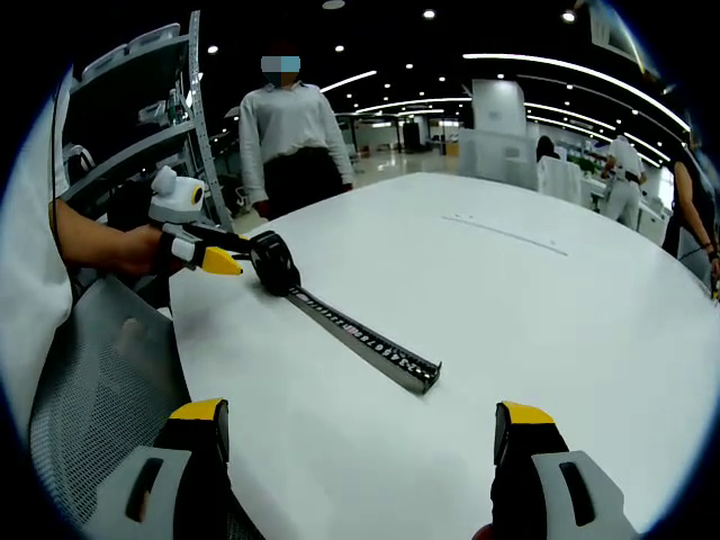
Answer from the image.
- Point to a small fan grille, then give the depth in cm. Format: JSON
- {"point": null, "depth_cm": null}
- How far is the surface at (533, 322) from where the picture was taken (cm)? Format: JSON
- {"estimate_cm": 21.2}
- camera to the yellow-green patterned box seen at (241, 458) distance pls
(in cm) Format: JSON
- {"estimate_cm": null}
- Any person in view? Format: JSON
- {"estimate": true}
